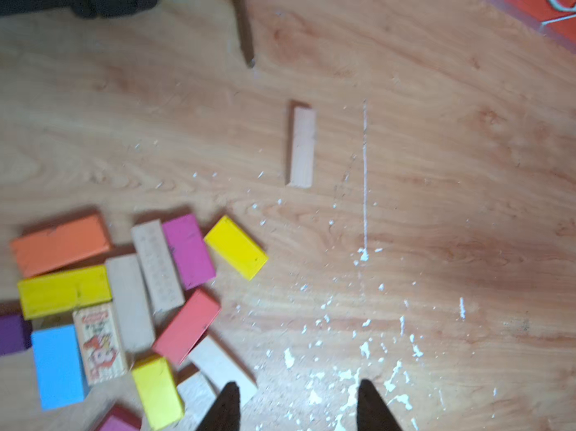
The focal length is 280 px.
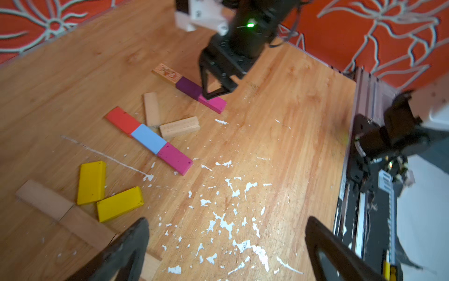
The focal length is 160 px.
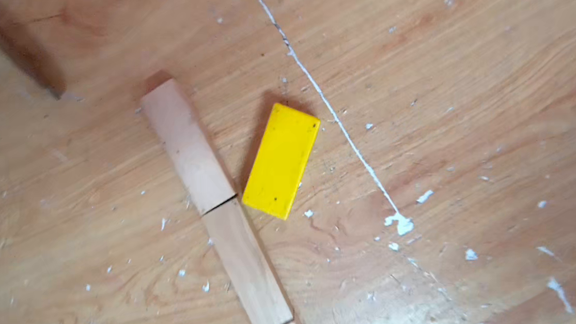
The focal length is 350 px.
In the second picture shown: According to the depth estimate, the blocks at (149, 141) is twenty-nine centimetres from the camera.
